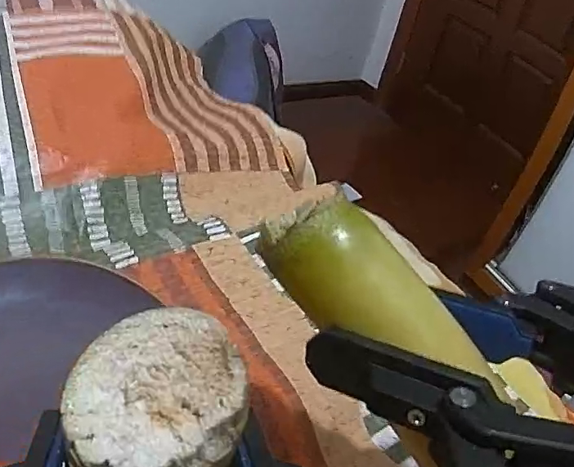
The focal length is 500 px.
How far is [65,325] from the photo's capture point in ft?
0.82

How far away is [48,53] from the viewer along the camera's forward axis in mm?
450

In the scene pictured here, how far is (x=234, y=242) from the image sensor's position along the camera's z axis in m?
0.34

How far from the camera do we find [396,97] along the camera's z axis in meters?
2.14

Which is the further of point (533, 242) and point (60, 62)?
point (533, 242)

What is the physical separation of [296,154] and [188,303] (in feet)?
0.90

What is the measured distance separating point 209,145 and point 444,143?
1.75 m

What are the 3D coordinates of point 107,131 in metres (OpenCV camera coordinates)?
(-0.148, -0.090, 0.402)

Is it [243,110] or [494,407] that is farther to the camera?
[243,110]

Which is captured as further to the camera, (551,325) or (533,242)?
(533,242)

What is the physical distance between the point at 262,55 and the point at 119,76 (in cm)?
99.3

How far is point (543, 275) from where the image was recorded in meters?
1.22

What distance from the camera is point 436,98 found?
6.520ft

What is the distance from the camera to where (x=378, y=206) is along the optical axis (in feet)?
5.31

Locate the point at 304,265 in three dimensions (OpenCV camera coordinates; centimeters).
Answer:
(0.5, 0.9, 14.2)

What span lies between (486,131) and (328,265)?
1.94 metres

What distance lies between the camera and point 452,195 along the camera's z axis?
1839 mm
